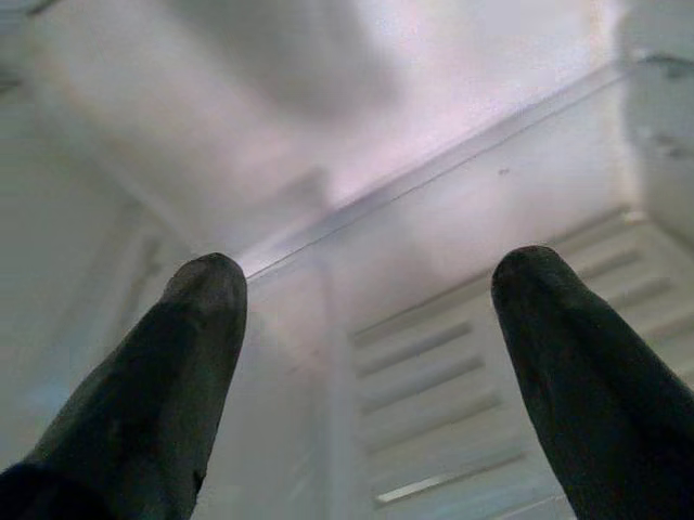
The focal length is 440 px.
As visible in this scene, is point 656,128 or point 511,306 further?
point 656,128

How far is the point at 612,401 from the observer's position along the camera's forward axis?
60 millimetres

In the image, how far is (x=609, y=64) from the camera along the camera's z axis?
10.61 inches

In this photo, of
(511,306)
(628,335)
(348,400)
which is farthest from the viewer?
(348,400)

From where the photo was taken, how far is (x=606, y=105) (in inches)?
11.25

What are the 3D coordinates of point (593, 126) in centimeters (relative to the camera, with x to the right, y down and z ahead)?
(17.3, -9.1, 29.5)

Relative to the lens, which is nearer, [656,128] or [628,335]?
[628,335]

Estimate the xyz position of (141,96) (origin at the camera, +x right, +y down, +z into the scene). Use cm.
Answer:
(-12.8, -10.2, 27.0)

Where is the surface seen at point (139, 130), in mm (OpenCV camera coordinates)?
(-136, -84, 283)

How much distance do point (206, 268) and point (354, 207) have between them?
0.24 m

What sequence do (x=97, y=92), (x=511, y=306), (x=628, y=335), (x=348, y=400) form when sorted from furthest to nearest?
1. (x=348, y=400)
2. (x=97, y=92)
3. (x=511, y=306)
4. (x=628, y=335)

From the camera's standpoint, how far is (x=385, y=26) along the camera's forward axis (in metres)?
0.25

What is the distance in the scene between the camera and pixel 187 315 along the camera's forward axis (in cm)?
7.3

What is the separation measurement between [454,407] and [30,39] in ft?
1.17

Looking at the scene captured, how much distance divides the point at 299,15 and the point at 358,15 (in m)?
0.03

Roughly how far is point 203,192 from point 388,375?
0.676ft

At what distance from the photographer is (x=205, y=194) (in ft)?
1.03

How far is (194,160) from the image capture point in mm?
299

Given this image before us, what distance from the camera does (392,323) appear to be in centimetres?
39.1

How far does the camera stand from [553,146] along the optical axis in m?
0.30

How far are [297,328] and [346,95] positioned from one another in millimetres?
218

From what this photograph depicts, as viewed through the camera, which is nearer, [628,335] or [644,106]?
[628,335]

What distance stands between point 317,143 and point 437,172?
3.54 inches
